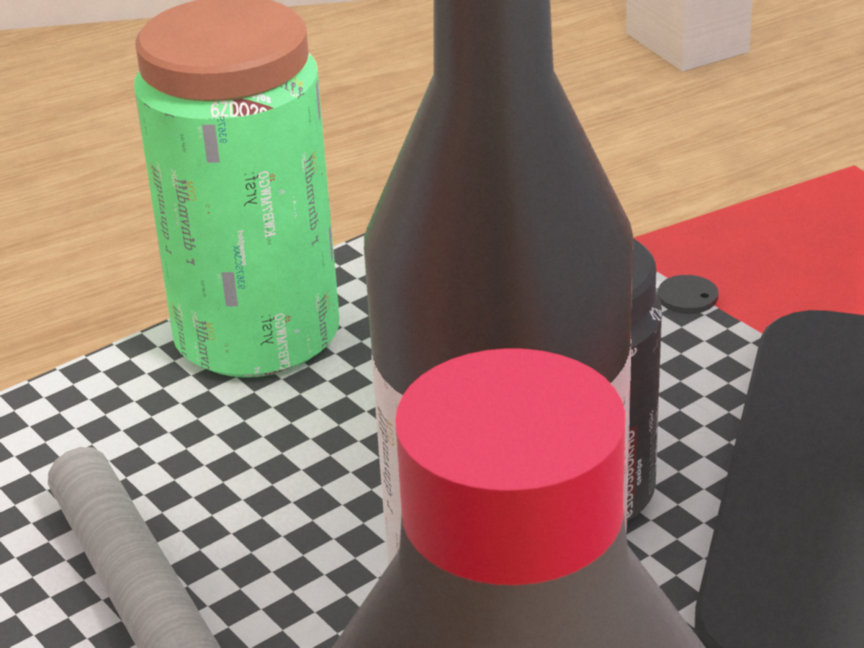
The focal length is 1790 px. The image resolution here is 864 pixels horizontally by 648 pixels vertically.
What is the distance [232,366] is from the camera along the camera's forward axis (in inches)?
29.91

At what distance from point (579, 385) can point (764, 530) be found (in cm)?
44.0

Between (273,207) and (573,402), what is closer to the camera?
(573,402)

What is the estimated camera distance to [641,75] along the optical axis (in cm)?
283.9

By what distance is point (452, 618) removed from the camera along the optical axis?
236mm

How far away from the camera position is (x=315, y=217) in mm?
740

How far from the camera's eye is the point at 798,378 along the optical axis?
0.736 metres

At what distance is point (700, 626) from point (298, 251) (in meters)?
0.231

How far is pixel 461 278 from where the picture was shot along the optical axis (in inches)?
18.63

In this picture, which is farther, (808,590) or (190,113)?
(190,113)

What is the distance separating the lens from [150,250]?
247.0cm

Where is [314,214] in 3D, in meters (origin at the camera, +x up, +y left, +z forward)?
(0.045, 0.049, 0.738)

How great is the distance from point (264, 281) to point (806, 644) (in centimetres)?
26.5

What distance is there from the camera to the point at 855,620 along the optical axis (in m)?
0.620

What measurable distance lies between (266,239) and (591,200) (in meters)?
0.269

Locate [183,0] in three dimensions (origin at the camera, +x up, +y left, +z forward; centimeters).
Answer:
(55.8, 42.8, 308.4)

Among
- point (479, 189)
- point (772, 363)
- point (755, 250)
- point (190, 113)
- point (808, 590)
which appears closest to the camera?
point (479, 189)
